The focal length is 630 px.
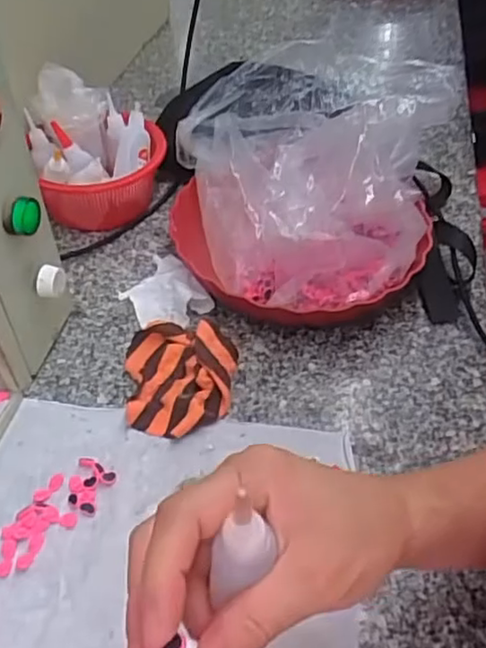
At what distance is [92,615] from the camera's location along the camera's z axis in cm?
40.2

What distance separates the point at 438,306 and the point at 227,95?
12.34 inches

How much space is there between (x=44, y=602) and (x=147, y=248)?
350mm

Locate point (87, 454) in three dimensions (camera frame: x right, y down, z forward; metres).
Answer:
(-0.118, 0.099, 0.484)

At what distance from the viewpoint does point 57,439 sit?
1.620ft

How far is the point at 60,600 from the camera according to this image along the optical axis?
410 millimetres

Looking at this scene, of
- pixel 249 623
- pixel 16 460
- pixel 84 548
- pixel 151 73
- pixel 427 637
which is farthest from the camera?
pixel 151 73

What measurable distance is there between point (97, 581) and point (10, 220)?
0.827 ft

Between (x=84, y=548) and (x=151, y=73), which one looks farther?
(x=151, y=73)

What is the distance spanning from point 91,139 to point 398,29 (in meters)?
0.651

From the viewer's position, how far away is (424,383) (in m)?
0.530

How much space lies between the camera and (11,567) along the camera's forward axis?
42.5 centimetres

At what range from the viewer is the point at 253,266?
572 mm

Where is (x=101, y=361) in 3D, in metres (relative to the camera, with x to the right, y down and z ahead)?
(-0.121, 0.032, 0.547)

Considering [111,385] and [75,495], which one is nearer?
[75,495]

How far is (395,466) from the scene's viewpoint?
0.475 m

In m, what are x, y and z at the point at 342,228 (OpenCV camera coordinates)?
(0.083, -0.080, 0.523)

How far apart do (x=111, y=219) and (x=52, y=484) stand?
303mm

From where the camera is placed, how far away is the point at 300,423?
502 mm

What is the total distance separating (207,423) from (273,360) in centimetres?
8.6

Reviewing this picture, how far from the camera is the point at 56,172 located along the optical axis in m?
0.605

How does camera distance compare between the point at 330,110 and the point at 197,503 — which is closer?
the point at 197,503

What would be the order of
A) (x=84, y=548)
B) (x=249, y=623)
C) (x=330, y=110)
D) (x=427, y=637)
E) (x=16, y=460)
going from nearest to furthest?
(x=249, y=623) < (x=427, y=637) < (x=84, y=548) < (x=16, y=460) < (x=330, y=110)
